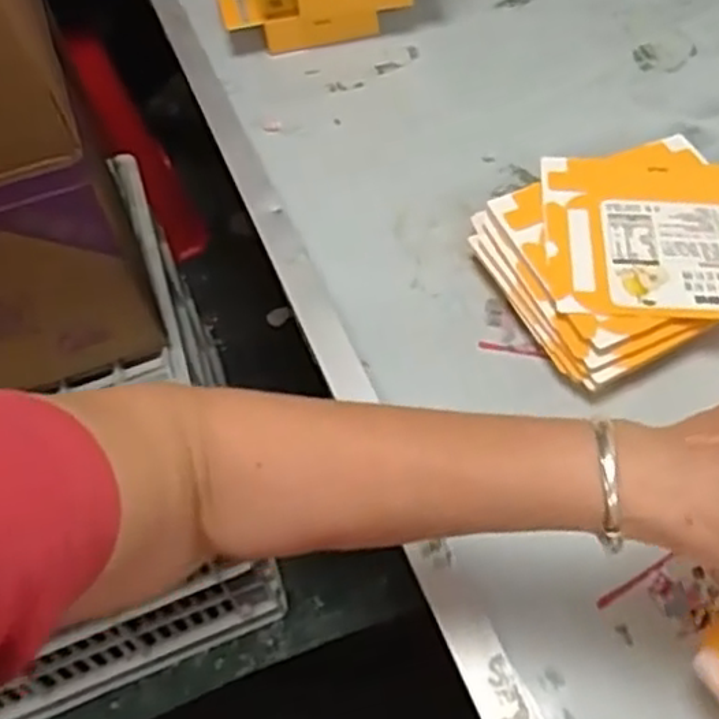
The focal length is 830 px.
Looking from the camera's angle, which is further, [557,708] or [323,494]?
[557,708]

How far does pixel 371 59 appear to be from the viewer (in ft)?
2.44

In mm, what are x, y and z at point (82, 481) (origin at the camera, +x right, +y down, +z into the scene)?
(-93, 40, 311)

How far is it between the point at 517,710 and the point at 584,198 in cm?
31.7

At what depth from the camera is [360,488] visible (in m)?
0.36

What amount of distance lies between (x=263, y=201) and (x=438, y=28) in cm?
27.0

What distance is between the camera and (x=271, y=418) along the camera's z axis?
1.222 ft

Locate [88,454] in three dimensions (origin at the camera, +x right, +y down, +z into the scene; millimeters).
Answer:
(-93, 31, 318)

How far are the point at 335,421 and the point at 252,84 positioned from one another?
1.550 ft

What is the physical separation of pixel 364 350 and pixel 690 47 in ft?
1.44

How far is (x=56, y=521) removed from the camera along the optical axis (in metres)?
0.30

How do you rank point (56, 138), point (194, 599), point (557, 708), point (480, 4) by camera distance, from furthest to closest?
1. point (194, 599)
2. point (480, 4)
3. point (56, 138)
4. point (557, 708)

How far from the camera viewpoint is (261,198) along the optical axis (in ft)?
2.16

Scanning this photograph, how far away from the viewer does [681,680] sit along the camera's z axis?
0.44 meters

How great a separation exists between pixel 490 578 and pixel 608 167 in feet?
0.97

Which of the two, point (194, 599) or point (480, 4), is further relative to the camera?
point (194, 599)

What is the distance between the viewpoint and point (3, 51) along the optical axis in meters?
0.57

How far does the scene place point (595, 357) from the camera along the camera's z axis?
507mm

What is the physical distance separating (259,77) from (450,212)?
0.813 ft

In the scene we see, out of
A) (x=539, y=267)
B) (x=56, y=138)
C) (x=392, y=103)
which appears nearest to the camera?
(x=539, y=267)

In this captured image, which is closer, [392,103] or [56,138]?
[56,138]

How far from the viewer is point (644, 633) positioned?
45.1 cm

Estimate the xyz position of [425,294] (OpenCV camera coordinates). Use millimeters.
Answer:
(48, -47, 587)
